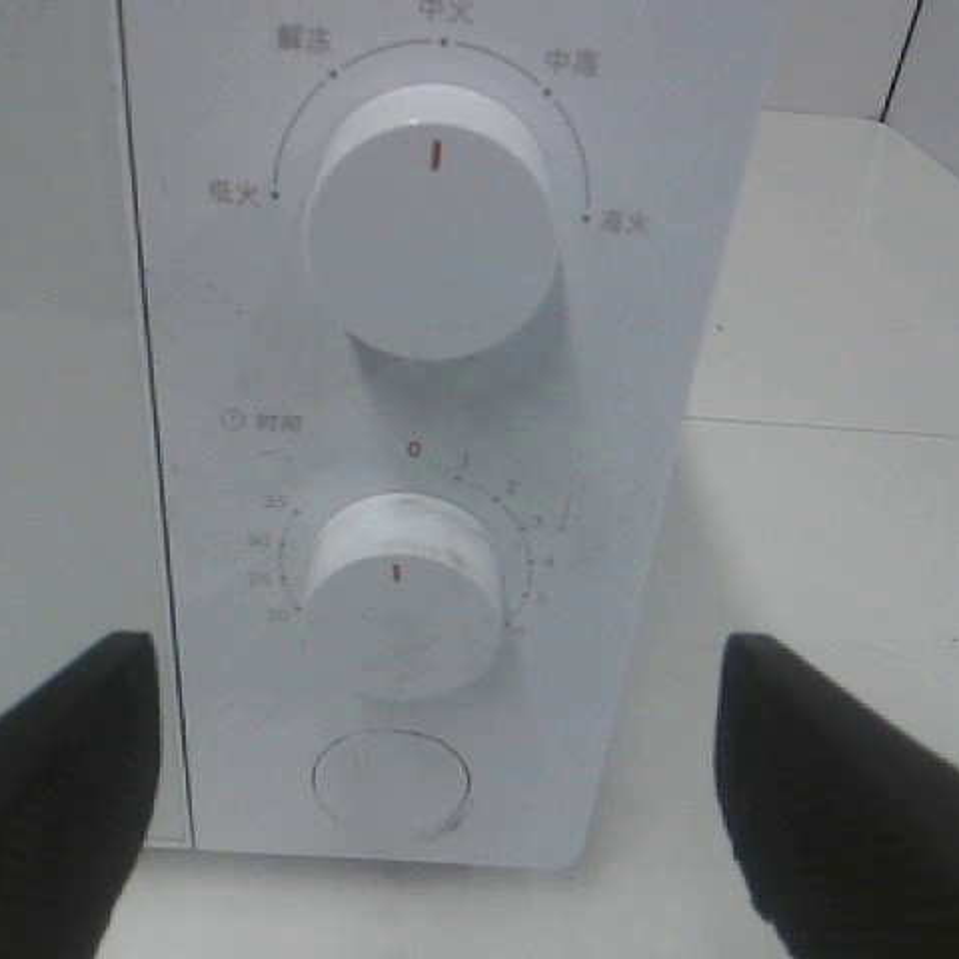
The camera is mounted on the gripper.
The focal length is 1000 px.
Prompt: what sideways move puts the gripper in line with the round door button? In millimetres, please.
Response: 11 mm left

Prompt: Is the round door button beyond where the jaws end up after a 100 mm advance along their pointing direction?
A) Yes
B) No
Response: B

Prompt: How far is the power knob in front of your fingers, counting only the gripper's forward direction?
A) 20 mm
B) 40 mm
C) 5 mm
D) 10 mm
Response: B

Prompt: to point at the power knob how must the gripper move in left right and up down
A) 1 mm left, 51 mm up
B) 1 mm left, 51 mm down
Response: A

